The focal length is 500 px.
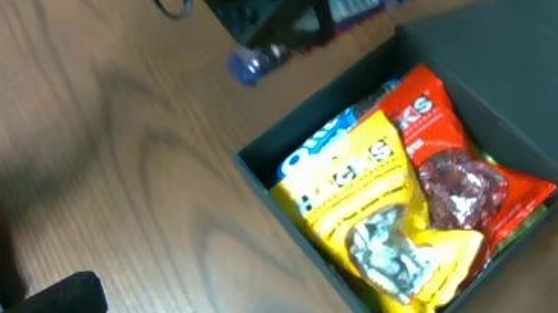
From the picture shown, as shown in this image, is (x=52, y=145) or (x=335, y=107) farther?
(x=52, y=145)

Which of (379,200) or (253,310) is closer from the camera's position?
(379,200)

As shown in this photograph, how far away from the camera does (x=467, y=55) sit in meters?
0.419

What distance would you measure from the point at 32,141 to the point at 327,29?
347mm

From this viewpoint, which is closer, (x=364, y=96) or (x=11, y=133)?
(x=364, y=96)

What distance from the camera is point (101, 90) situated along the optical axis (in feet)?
1.800

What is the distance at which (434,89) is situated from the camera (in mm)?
409

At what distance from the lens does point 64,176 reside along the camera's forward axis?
513 mm

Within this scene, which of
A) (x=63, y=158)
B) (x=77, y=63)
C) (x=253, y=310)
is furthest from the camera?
(x=77, y=63)

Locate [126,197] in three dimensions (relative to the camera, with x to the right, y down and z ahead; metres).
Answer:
(-0.142, 0.038, 0.492)

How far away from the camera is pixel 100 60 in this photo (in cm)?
56.6

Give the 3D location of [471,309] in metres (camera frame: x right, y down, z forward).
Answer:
(0.158, 0.125, 0.397)

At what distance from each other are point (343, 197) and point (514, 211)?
13.3 cm

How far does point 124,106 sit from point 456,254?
362 mm

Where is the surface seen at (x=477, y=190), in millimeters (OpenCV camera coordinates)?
(154, 26, 370)

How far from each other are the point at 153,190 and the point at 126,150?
2.16 inches

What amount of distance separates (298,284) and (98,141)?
0.251 meters

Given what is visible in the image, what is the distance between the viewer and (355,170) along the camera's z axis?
39.0 centimetres

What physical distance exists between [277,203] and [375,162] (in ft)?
0.270

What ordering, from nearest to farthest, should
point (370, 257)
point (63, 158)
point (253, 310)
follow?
1. point (370, 257)
2. point (253, 310)
3. point (63, 158)

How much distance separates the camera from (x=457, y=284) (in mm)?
352

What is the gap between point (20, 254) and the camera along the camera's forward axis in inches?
19.15

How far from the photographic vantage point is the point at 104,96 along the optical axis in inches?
21.47
